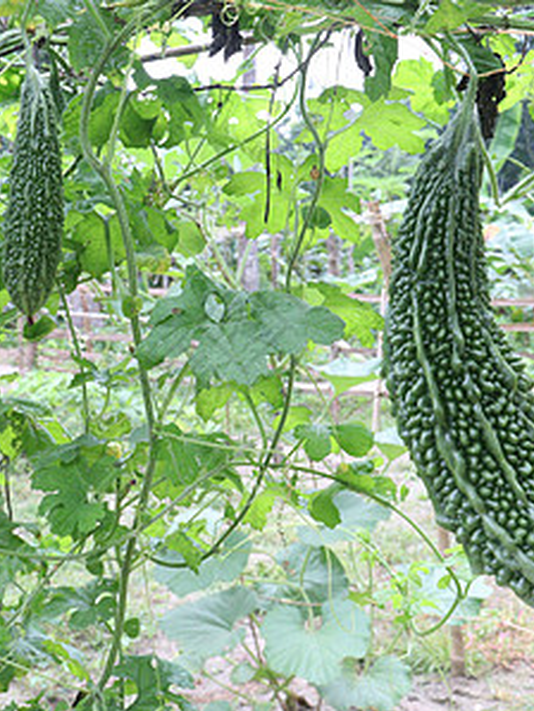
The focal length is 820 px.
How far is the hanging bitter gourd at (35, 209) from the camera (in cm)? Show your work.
Edge pixels: (31, 69), (31, 318)
Physical size ≈ 29.8 cm
Apparent size = 318 − 69 = 249 px
Distance from the camera = focal length × physical size / apparent size = 820 × 29.8 / 249 = 98.1 cm
